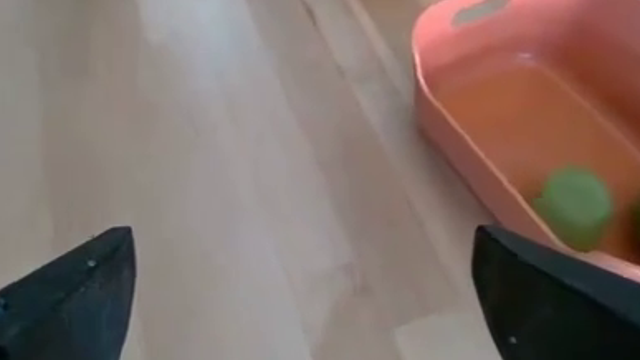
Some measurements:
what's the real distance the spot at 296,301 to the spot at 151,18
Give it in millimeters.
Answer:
288
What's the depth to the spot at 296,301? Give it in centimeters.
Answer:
32
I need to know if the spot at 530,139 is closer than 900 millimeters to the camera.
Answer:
Yes
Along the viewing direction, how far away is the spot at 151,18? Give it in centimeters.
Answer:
46
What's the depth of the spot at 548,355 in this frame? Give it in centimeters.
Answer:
9
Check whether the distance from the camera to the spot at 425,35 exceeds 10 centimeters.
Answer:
Yes
